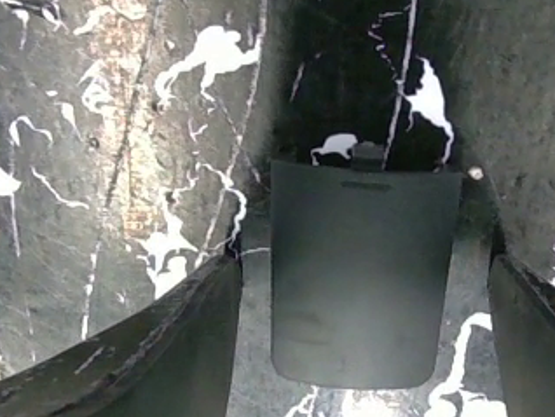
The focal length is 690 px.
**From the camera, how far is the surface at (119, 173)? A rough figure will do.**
Approx. 148 mm.

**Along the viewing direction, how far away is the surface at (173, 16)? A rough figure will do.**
Approx. 130 mm.

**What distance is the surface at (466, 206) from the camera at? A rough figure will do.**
Approx. 141 mm.

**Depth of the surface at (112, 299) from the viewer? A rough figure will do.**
Approx. 164 mm.

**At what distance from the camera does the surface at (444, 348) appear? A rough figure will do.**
Approx. 159 mm.

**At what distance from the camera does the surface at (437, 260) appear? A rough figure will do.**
Approx. 141 mm.

